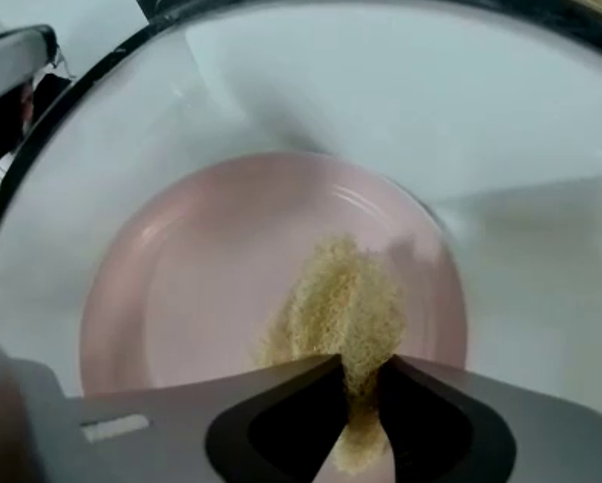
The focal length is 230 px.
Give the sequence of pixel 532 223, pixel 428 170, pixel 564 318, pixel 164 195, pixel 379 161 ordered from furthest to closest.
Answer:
pixel 164 195
pixel 379 161
pixel 428 170
pixel 532 223
pixel 564 318

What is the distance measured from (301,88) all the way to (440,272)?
163 millimetres

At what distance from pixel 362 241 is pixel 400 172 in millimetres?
59

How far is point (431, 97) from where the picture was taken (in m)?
0.10

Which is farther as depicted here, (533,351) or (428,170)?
(428,170)

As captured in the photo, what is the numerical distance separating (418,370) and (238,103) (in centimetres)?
25.9

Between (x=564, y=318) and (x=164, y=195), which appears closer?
(x=564, y=318)

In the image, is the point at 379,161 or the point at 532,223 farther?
the point at 379,161

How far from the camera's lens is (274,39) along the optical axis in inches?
5.32

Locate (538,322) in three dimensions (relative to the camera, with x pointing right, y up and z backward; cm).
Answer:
(12.7, -4.7, -8.0)

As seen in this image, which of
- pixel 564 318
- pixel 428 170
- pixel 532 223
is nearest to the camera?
pixel 564 318

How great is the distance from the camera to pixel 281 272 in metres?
0.17

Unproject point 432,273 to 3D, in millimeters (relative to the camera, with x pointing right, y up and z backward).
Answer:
(82, -21, -129)

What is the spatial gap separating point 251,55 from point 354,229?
0.16 metres

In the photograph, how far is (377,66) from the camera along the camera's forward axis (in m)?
0.11

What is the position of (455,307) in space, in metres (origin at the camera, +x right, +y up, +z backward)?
(0.088, -0.039, -0.111)

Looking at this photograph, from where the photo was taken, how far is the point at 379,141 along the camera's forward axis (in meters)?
0.15

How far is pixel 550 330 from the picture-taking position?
0.238ft

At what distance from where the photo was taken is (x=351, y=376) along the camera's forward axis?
0.307 ft

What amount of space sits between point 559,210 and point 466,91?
0.09 m

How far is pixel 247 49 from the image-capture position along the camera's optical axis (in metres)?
0.16

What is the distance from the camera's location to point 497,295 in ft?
0.34

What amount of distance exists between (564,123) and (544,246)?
71mm
